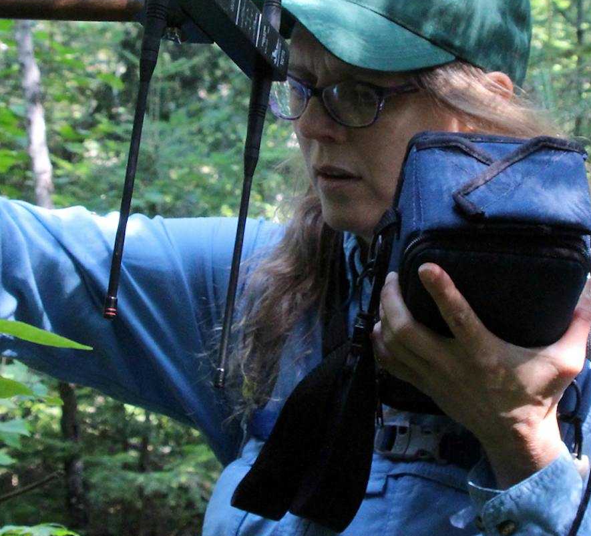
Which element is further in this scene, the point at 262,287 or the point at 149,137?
the point at 149,137

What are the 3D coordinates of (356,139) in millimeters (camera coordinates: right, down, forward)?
(126, -266, 1873)

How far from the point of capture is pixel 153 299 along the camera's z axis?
83.0 inches

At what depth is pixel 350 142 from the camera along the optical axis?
6.15ft

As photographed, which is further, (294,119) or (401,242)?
(294,119)

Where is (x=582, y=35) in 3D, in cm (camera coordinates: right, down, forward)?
(226, -184, 715)

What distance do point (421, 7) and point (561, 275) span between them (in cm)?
81

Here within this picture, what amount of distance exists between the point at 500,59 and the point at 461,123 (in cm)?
20

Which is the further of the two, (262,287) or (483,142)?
(262,287)

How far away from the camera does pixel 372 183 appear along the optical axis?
1869 mm

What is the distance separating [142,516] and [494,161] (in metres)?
4.84

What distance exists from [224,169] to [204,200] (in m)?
0.45

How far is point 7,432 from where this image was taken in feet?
13.3

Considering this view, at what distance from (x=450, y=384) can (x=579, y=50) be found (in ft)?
14.6

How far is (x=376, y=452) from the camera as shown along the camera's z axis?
1738mm

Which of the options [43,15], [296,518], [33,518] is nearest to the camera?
[43,15]

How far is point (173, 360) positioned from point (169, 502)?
3.29 metres

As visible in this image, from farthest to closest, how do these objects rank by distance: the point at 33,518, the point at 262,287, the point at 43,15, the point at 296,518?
1. the point at 33,518
2. the point at 262,287
3. the point at 296,518
4. the point at 43,15

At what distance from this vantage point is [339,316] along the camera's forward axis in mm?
1844

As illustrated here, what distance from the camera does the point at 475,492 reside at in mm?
1464

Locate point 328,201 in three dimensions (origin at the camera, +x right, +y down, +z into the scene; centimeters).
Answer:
(7, -14, 189)

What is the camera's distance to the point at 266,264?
208cm

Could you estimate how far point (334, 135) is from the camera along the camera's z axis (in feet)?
6.16
